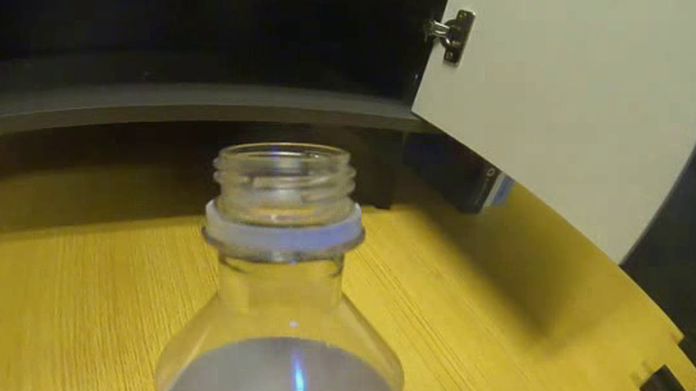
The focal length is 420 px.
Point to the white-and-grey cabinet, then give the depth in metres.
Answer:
[176, 39], 0.436 metres

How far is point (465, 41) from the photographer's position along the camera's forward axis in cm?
31.1

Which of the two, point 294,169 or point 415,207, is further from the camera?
point 415,207

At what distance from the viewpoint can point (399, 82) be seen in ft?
1.290

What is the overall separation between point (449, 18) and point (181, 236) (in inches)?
12.03

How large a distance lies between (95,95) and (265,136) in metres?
0.258

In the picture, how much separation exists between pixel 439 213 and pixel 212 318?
1.217 ft

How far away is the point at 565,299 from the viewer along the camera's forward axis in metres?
0.364

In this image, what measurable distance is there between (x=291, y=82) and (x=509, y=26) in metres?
0.194

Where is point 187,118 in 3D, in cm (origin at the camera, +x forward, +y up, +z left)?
(25.3, 6.1, 10.3)

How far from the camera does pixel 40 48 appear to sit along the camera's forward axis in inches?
13.66

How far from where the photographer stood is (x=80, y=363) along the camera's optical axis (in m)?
0.169

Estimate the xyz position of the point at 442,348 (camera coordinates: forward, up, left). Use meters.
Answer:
(0.261, -0.116, -0.069)

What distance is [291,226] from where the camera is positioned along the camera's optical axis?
79 mm

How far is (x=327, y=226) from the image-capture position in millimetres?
82

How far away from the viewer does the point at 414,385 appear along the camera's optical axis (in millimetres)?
226

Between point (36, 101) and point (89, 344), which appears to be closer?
point (89, 344)

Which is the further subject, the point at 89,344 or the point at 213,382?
the point at 89,344
